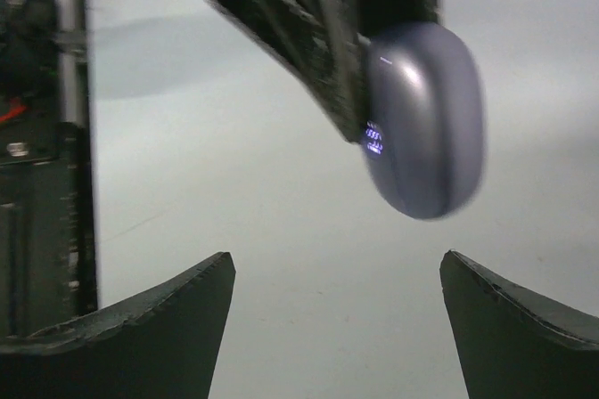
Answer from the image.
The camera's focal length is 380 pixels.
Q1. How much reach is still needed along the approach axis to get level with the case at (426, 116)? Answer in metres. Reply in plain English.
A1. In the pointing direction, the distance still to close between the jaws and the case at (426, 116) is 0.007 metres.

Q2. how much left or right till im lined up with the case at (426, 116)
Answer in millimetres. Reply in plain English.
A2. The arm's lateral step to align the jaws with the case at (426, 116) is 25 millimetres to the right.

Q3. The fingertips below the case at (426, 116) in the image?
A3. Yes.

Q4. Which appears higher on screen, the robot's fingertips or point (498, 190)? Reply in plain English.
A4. Point (498, 190) is higher in the shot.

